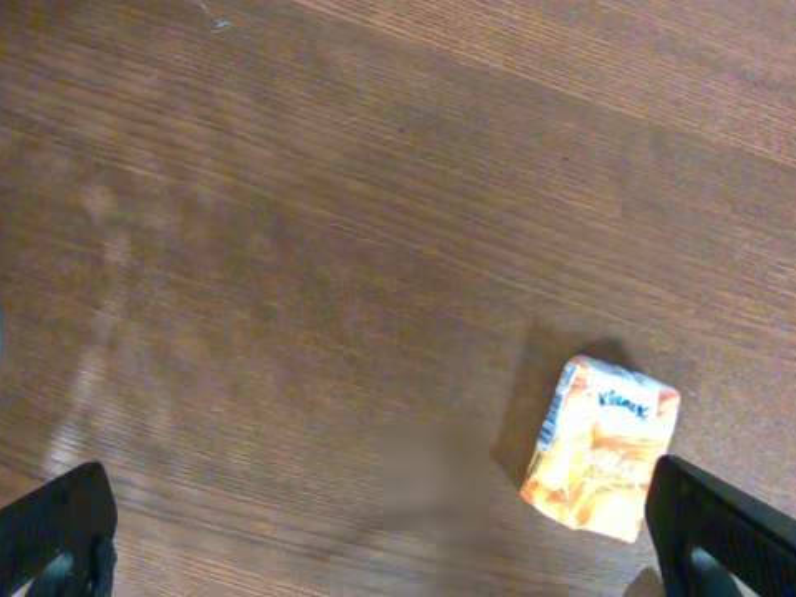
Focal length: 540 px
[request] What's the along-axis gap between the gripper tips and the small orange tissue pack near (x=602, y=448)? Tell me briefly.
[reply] Around 12.3 cm to go.
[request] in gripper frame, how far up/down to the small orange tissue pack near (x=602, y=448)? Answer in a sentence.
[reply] Shift 10.0 cm down.
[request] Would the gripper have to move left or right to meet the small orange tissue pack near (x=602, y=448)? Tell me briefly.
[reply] Right, no doubt.
